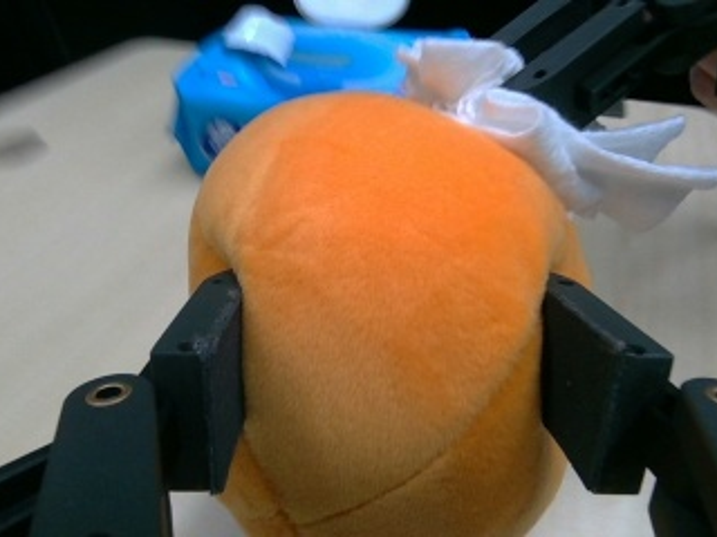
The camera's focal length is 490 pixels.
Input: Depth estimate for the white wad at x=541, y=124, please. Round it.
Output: About 4 inches.
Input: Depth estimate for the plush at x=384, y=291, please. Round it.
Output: About 3 inches.
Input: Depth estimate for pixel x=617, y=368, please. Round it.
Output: About 3 inches.
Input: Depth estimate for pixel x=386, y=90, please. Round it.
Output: About 12 inches.
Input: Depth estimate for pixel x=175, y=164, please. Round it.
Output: About 14 inches.
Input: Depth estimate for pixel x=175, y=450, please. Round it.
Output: About 3 inches.
